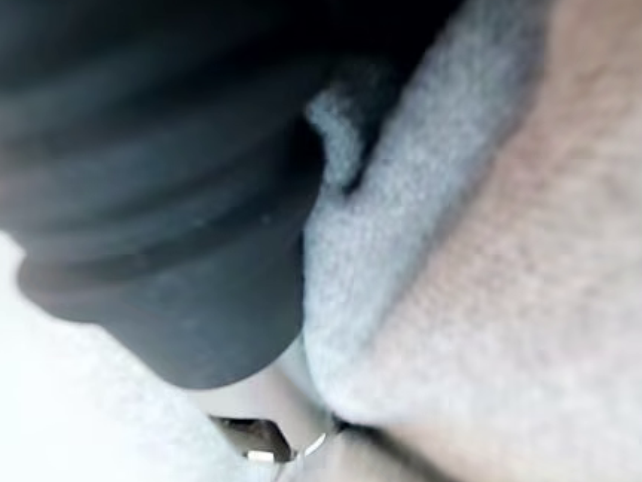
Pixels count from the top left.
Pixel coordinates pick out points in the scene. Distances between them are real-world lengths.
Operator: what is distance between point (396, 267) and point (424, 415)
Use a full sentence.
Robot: In the real scene, point (396, 267) and point (424, 415) are separated by 2.1 cm, point to point.
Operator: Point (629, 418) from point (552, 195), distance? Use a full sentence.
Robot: The estimated distance from point (552, 195) to point (629, 418) is 2.0 cm.
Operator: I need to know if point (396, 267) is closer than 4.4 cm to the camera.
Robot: no
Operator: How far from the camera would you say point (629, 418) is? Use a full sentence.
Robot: Looking through the camera, point (629, 418) is about 3.6 cm away.
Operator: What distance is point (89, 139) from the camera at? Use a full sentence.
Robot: The distance from the camera to point (89, 139) comes out to 4.8 cm.
